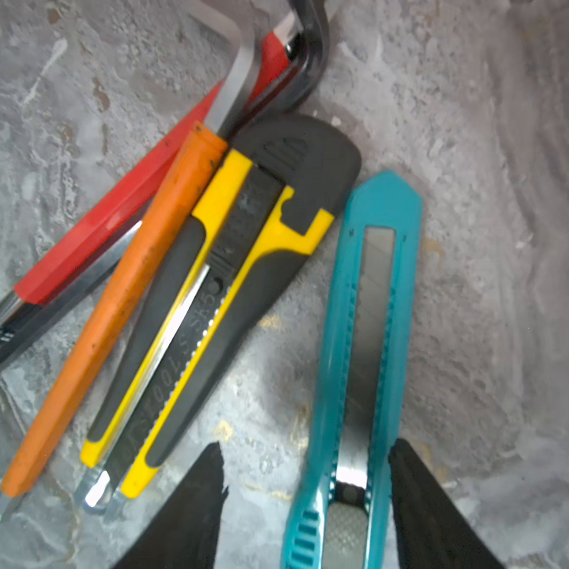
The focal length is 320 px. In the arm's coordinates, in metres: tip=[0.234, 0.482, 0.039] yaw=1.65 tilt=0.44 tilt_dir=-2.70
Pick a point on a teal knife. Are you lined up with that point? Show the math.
Teal knife: pixel (365, 345)
Spot straight below the gripper: (302, 441)
Offset right in the picture ≈ 0.019 m
Offset up in the picture ≈ 0.031 m
Picture right, in the arm's axes = (cos(yaw), sin(yaw)) = (cos(1.65), sin(1.65)) = (-0.079, 0.997)
Picture up, in the arm's axes = (-sin(yaw), cos(yaw)) = (-0.997, -0.079)
Move = offset right · picture right + offset up · picture up = 0.019 · (-0.079, 0.997) + 0.031 · (-0.997, -0.079) = (-0.032, 0.016) m
New position = tip + move = (0.234, 0.482) + (-0.032, 0.016) = (0.202, 0.498) m
Distance to move = √((-0.032)² + 0.016²) = 0.036 m
Lined up (within 0.02 m)? 0.036 ≥ 0.02, so no
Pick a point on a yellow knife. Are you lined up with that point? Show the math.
Yellow knife: pixel (213, 305)
Spot straight below the gripper: (302, 441)
Offset right in the picture ≈ -0.029 m
Offset up in the picture ≈ 0.041 m
Picture right, in the arm's axes = (cos(yaw), sin(yaw)) = (cos(1.65), sin(1.65)) = (-0.079, 0.997)
Picture up, in the arm's axes = (-sin(yaw), cos(yaw)) = (-0.997, -0.079)
Move = offset right · picture right + offset up · picture up = -0.029 · (-0.079, 0.997) + 0.041 · (-0.997, -0.079) = (-0.039, -0.032) m
New position = tip + move = (0.234, 0.482) + (-0.039, -0.032) = (0.195, 0.450) m
Distance to move = √((-0.039)² + (-0.032)²) = 0.050 m
Lined up (within 0.02 m)? 0.050 ≥ 0.02, so no
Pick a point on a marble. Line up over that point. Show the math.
Marble: pixel (558, 247)
Spot straight below the gripper: (302, 441)
Offset right in the picture ≈ 0.081 m
Offset up in the picture ≈ 0.060 m
Picture right, in the arm's axes = (cos(yaw), sin(yaw)) = (cos(1.65), sin(1.65)) = (-0.079, 0.997)
Picture up, in the arm's axes = (-sin(yaw), cos(yaw)) = (-0.997, -0.079)
Move = offset right · picture right + offset up · picture up = 0.081 · (-0.079, 0.997) + 0.060 · (-0.997, -0.079) = (-0.066, 0.076) m
New position = tip + move = (0.234, 0.482) + (-0.066, 0.076) = (0.168, 0.558) m
Distance to move = √((-0.066)² + 0.076²) = 0.101 m
Lined up before moving (within 0.02 m)? 0.101 ≥ 0.02, so no
